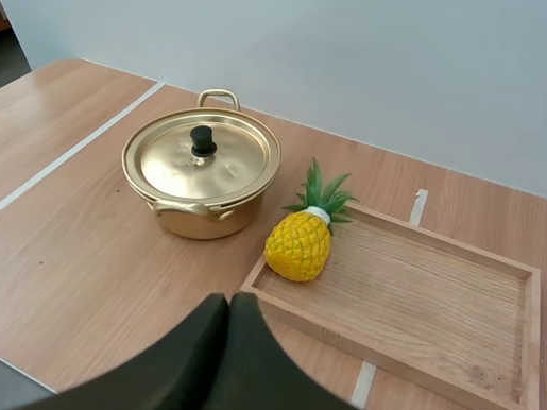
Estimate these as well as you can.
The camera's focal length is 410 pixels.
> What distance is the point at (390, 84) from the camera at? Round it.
around 52 cm
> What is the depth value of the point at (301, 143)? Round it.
around 58 cm
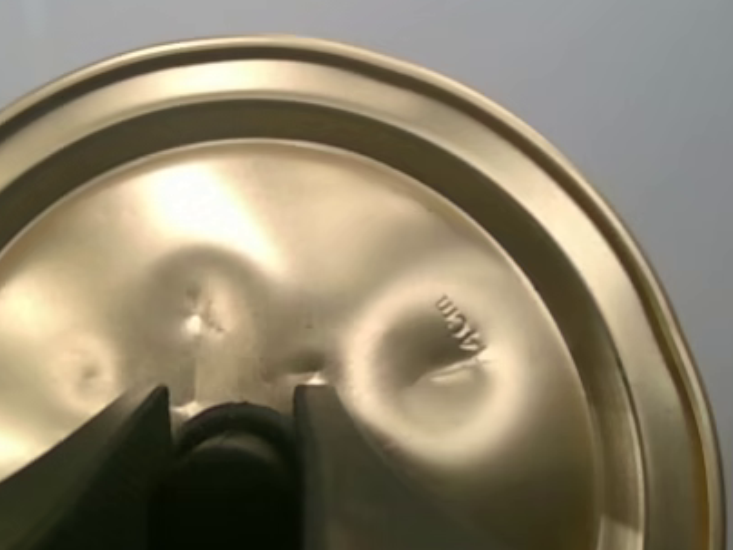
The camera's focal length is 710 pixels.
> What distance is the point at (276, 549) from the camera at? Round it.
around 11 cm
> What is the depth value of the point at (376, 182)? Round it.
around 16 cm
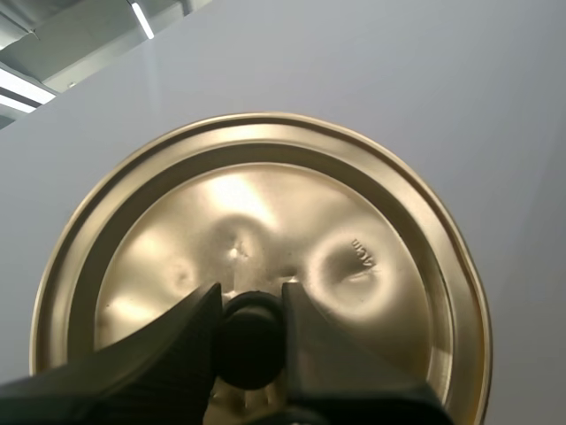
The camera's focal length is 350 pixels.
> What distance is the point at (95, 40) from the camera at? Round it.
around 131 cm
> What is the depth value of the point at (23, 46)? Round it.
around 128 cm
